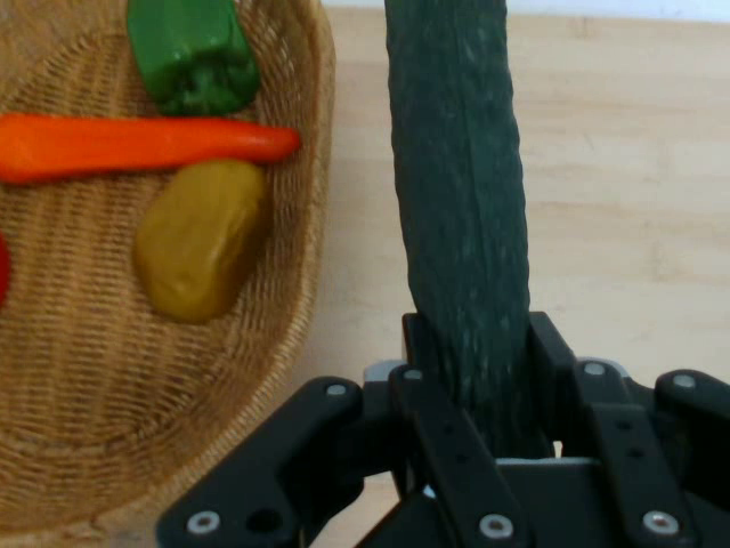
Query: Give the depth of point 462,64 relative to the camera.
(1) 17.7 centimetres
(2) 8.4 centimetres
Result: 1
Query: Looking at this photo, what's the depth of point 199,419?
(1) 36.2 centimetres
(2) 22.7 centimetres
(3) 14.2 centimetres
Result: 1
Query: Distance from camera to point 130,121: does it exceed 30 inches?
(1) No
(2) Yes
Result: 1
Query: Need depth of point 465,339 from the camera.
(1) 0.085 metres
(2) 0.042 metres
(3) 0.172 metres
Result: 3
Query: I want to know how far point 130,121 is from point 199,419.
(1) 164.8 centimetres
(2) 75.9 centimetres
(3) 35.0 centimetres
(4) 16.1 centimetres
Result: 4
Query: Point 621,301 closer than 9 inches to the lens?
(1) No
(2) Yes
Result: 1
